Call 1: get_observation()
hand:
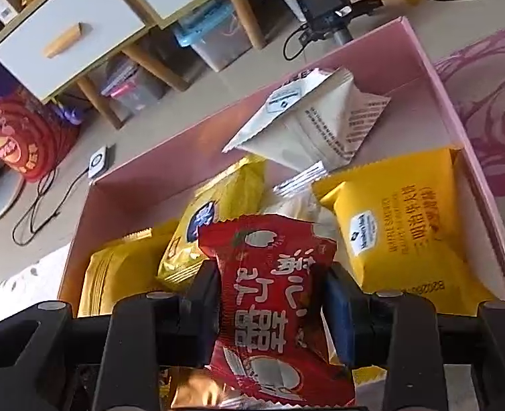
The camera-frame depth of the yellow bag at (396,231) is 184 mm.
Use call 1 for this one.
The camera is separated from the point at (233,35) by 1108 mm.
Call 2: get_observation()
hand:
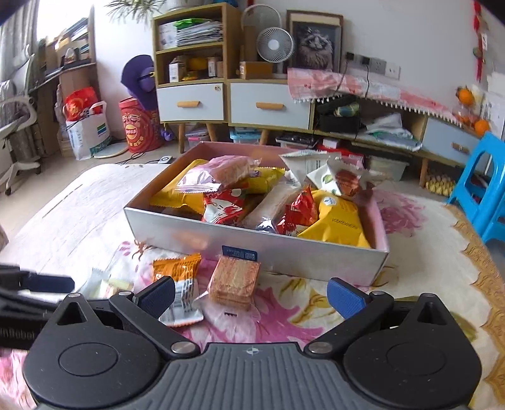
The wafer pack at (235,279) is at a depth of 178 mm.
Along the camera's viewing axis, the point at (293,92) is 882 mm out.
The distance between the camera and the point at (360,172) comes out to 223 mm.
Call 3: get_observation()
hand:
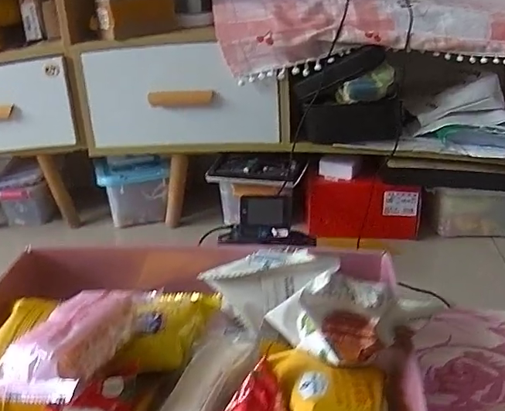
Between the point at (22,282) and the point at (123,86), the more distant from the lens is the point at (123,86).
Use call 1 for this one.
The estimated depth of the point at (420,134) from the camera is 264 mm.
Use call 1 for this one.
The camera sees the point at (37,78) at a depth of 1115 mm.
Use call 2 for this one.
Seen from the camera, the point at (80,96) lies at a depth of 1076 mm.
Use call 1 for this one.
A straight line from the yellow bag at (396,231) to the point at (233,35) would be 1011 mm long.
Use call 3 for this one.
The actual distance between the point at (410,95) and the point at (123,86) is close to 556 mm.
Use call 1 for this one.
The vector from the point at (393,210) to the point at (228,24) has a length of 985 mm.
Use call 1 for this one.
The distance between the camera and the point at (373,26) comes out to 909 mm.
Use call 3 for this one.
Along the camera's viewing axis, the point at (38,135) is 1111 mm out.
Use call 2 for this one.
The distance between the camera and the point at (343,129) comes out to 925 mm.
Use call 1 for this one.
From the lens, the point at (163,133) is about 1145 mm away.
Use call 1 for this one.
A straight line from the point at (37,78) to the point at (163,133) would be 352 mm long.
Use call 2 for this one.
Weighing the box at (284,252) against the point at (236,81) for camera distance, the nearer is the box at (284,252).
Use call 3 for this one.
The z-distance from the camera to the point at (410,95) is 1129 mm.
